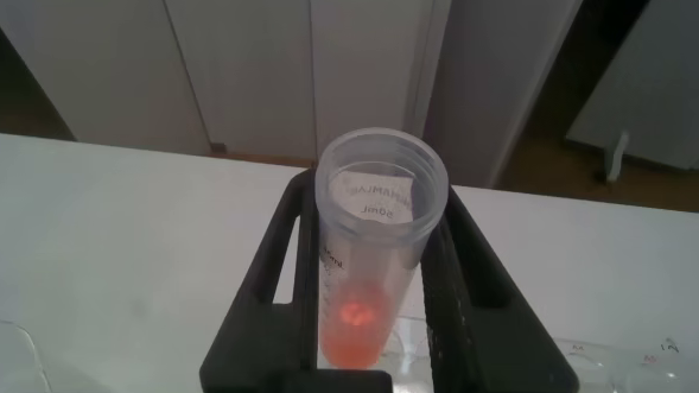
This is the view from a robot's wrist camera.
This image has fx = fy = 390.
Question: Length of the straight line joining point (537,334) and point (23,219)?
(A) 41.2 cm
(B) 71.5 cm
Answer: A

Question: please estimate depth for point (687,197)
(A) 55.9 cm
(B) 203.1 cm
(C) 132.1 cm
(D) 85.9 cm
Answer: C

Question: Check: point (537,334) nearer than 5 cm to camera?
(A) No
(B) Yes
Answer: A

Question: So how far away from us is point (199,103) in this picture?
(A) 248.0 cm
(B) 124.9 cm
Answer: B

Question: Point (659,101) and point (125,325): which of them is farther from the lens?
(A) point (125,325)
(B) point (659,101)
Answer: B

